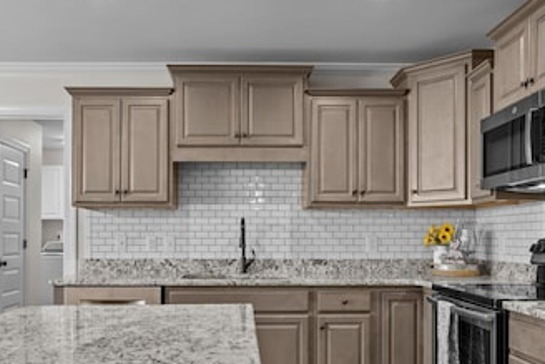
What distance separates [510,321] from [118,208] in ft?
9.03

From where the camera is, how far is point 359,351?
12.2 ft

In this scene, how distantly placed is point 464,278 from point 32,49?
3.33 metres

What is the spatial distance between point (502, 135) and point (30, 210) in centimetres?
512

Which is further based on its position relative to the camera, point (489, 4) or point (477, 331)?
point (489, 4)

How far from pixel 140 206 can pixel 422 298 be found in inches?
78.9

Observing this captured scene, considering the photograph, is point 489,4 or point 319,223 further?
point 319,223

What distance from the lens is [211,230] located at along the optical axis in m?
4.35

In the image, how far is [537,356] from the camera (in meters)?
2.26

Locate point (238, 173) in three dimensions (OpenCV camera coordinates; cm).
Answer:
(-26, -5, 439)

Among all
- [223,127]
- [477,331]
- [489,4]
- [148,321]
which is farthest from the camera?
[223,127]

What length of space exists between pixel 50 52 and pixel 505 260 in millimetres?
3408

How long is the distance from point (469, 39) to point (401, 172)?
37.6 inches

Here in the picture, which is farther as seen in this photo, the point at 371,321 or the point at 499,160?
the point at 371,321

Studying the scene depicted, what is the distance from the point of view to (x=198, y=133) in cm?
405

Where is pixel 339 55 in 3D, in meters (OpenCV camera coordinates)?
(0.47, -0.88, 4.26)

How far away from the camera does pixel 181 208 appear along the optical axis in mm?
4345

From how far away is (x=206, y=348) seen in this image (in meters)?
1.38

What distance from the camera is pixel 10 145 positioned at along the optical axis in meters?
5.69

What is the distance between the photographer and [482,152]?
3240mm

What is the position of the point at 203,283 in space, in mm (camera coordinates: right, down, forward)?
(-435, 641, 3631)

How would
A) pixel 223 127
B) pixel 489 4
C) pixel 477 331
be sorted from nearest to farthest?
pixel 477 331 → pixel 489 4 → pixel 223 127

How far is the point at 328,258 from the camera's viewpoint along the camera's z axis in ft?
14.4
